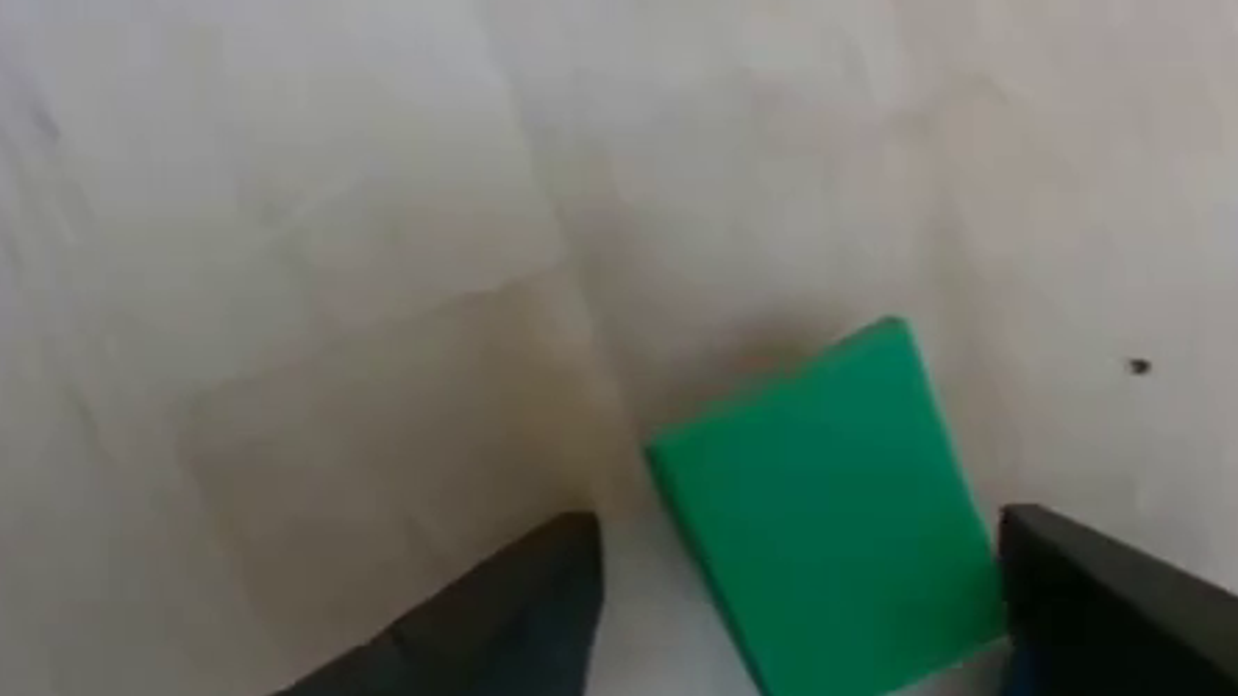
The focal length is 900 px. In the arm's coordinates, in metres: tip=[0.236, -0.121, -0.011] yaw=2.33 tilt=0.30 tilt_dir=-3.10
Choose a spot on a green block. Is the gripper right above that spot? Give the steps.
Green block: pixel (810, 474)
Where the gripper would land: (785, 550)
Offset right in the picture: about -0.003 m
Offset up in the picture: about 0.013 m
Picture right, in the arm's axes = (cos(yaw), sin(yaw)) = (cos(2.33), sin(2.33)) = (-0.688, 0.725)
Picture up, in the arm's axes = (-sin(yaw), cos(yaw)) = (-0.725, -0.688)
Move = offset right * picture right + offset up * picture up = -0.003 * (-0.688, 0.725) + 0.013 * (-0.725, -0.688) = (-0.007, -0.011) m
New position = tip + move = (0.236, -0.121) + (-0.007, -0.011) = (0.229, -0.132) m
Length of the move = sqrt((-0.007)^2 + (-0.011)^2) = 0.013 m
Lined up (within 0.02 m)? 0.013 < 0.02, so yes
